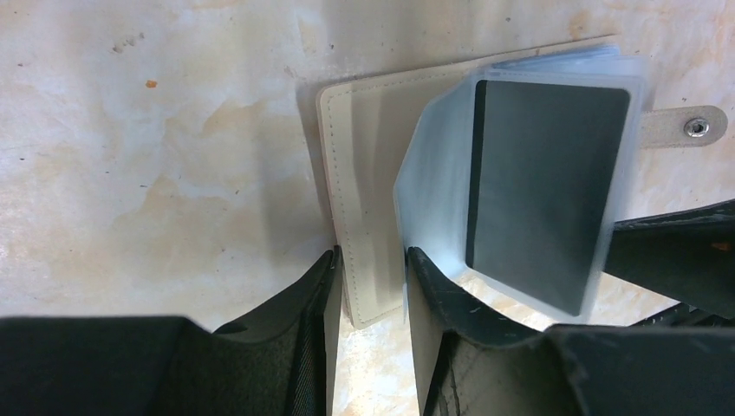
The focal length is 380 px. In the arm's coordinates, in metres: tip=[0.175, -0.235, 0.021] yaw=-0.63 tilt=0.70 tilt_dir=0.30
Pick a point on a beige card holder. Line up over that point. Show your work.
Beige card holder: pixel (371, 107)
Spot straight below the gripper: (364, 248)
Error right in the picture ≈ 0.003 m
Error up in the picture ≈ 0.058 m
Picture right, in the arm's axes = (cos(yaw), sin(yaw)) = (cos(-0.63), sin(-0.63)) = (0.808, -0.589)
Picture up, in the arm's axes = (-sin(yaw), cos(yaw)) = (0.589, 0.808)
Move = error right × picture right + error up × picture up = 0.003 × (0.808, -0.589) + 0.058 × (0.589, 0.808) = (0.037, 0.045) m
New position = tip + move = (0.175, -0.235) + (0.037, 0.045) = (0.212, -0.190) m
Length of the move = √(0.037² + 0.045²) = 0.058 m
Lined up to begin with (within 0.02 m)? 0.058 ≥ 0.02, so no
